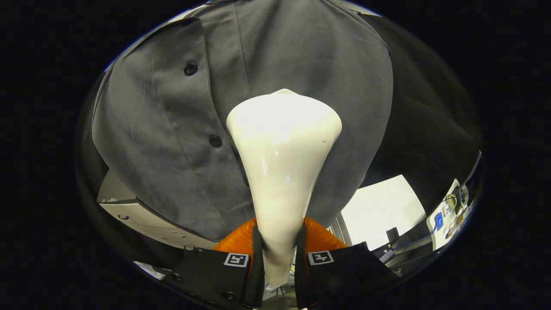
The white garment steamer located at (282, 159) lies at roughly 0.11 m from the camera.
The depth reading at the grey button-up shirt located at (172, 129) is 0.13 m.
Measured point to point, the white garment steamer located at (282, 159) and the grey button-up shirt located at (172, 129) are 0.14 m apart.
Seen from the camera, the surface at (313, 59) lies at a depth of 0.11 m.
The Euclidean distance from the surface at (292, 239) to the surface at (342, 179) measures 0.16 m.
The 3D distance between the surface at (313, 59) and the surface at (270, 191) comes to 0.16 m.
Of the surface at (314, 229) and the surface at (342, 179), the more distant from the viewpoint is the surface at (342, 179).
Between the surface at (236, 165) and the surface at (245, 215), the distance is 0.12 m.
